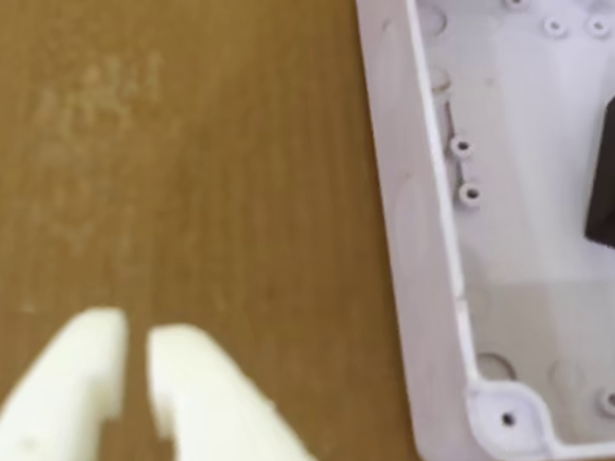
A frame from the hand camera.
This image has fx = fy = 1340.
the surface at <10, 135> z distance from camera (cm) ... 25
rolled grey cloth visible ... no
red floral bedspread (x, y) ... not in the image
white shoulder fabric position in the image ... no white shoulder fabric in view
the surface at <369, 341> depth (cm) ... 25
